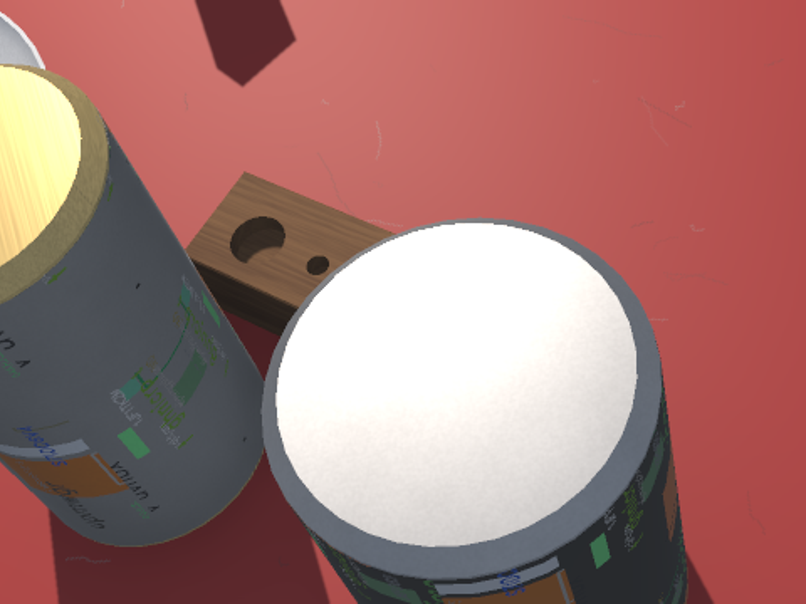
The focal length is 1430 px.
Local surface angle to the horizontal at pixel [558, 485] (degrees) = 0
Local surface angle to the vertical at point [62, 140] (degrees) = 90
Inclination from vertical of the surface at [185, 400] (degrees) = 0
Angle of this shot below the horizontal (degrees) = 56
